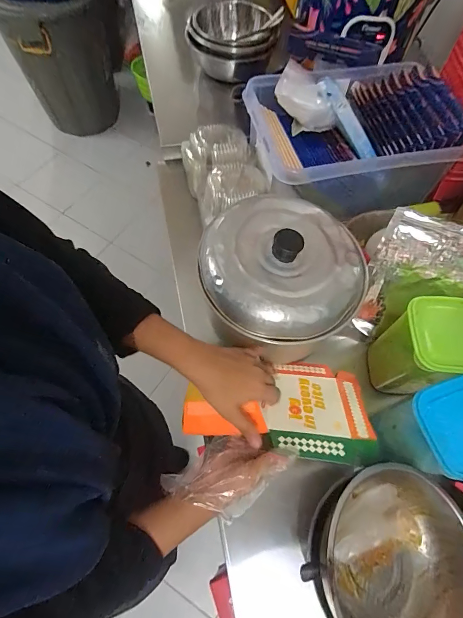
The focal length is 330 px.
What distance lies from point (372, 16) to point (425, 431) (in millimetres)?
730

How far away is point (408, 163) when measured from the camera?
54.9 centimetres

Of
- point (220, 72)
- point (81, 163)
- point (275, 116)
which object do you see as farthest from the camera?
point (81, 163)

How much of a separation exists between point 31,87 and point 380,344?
2.165m

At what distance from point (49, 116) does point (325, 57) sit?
1.748 m

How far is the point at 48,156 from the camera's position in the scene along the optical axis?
1.891 meters

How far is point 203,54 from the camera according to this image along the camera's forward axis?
2.424 feet

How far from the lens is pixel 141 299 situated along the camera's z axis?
39.3 cm

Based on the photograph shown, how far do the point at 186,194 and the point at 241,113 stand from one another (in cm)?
24.5

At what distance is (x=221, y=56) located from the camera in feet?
2.394

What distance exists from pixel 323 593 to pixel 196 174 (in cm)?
65.6

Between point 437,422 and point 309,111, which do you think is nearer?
point 437,422

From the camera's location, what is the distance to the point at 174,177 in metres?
0.730

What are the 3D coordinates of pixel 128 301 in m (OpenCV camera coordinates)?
(-0.118, -0.007, 0.390)

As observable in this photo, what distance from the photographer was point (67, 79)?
6.164ft

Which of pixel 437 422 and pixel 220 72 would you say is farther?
pixel 220 72

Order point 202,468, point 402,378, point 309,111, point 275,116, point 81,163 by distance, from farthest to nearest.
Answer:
1. point 81,163
2. point 275,116
3. point 309,111
4. point 402,378
5. point 202,468

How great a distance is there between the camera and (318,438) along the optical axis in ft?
1.311

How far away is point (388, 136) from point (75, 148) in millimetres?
1824

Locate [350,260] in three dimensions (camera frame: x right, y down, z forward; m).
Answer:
(0.159, -0.063, 0.443)

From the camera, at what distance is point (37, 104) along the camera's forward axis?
1.851 metres

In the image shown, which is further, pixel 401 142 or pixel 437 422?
pixel 401 142

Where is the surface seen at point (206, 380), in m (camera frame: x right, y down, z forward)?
(-0.027, 0.080, 0.362)
